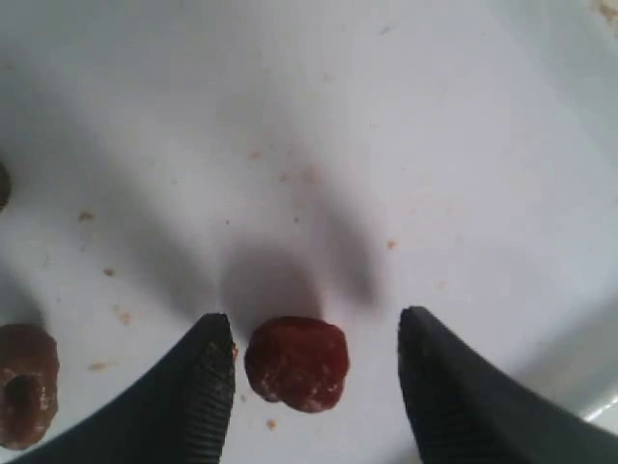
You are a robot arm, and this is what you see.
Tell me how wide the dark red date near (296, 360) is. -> 26 millimeters wide.
